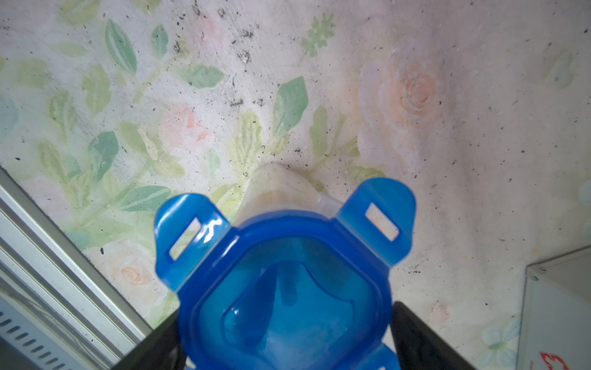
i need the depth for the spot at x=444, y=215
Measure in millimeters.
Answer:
254 mm
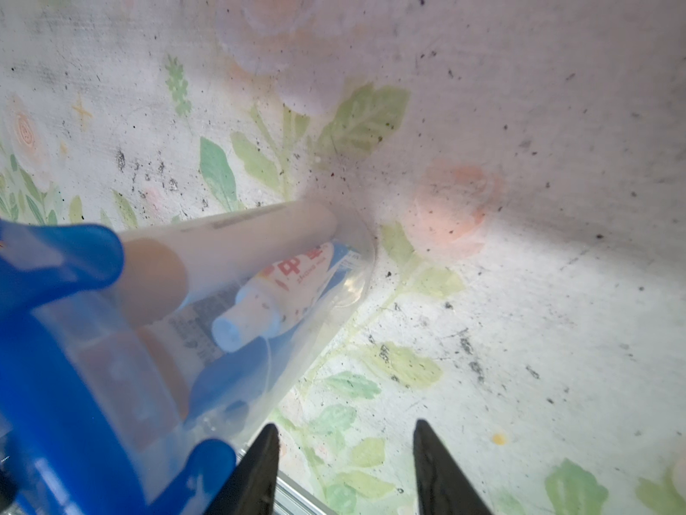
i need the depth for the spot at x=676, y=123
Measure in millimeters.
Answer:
106 mm
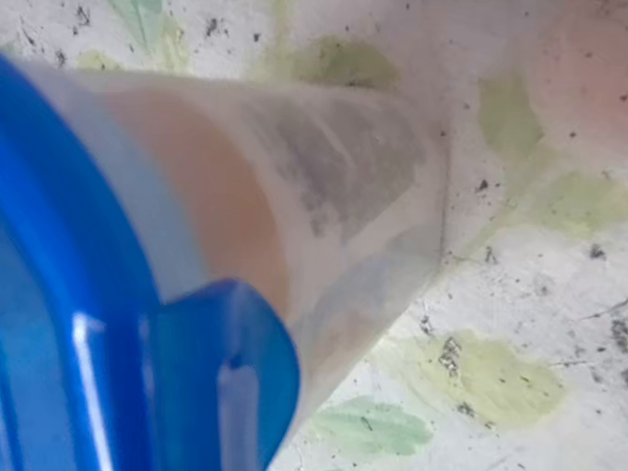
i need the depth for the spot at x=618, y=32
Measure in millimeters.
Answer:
166 mm
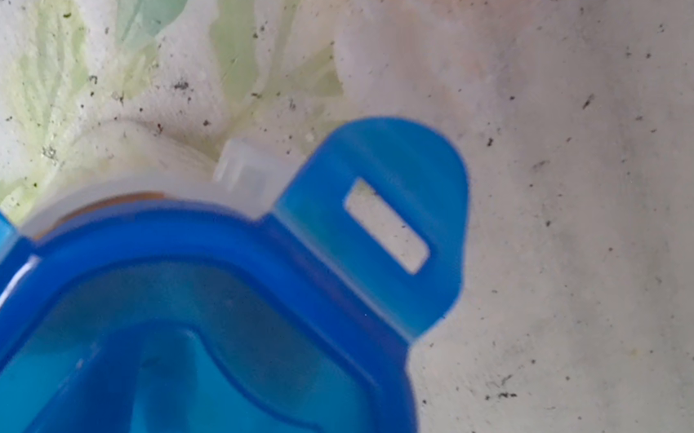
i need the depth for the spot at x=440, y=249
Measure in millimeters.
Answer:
99 mm
